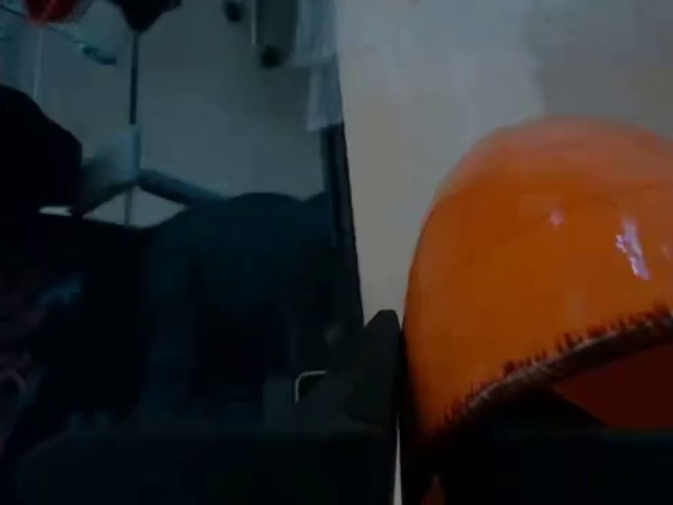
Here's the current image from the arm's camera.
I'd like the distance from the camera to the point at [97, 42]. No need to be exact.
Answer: Around 245 centimeters.
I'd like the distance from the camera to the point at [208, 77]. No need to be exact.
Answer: Around 185 centimeters.
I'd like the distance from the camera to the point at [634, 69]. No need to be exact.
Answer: Around 18 centimeters.
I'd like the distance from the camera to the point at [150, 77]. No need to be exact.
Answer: Around 224 centimeters.
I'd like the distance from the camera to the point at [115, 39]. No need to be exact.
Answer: Around 247 centimeters.
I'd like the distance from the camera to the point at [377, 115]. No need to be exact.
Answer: Around 27 centimeters.
